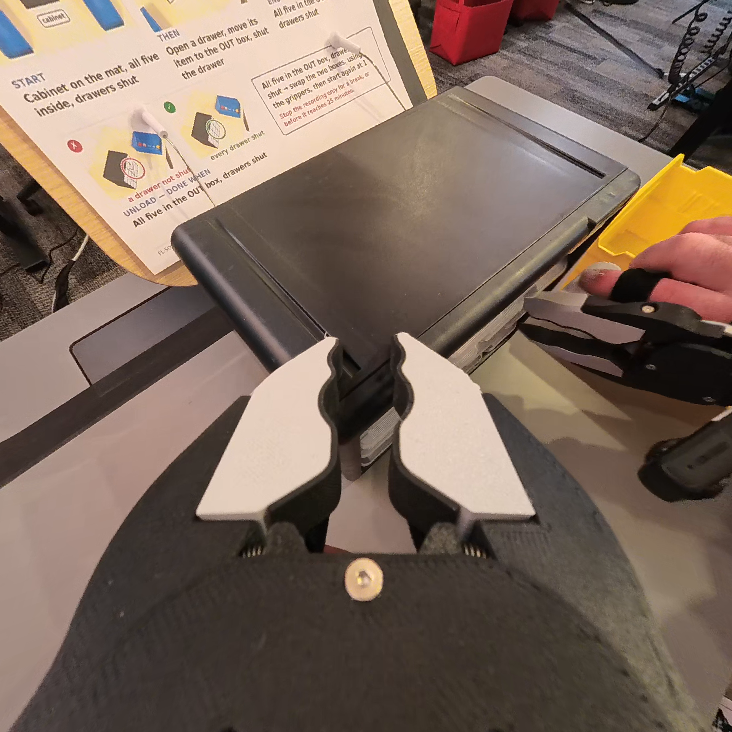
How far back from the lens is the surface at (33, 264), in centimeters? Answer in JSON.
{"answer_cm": 126.5}
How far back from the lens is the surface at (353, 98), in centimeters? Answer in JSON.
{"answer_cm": 26.9}
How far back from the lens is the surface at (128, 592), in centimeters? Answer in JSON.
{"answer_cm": 5.1}
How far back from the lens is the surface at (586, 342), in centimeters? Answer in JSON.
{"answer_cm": 26.4}
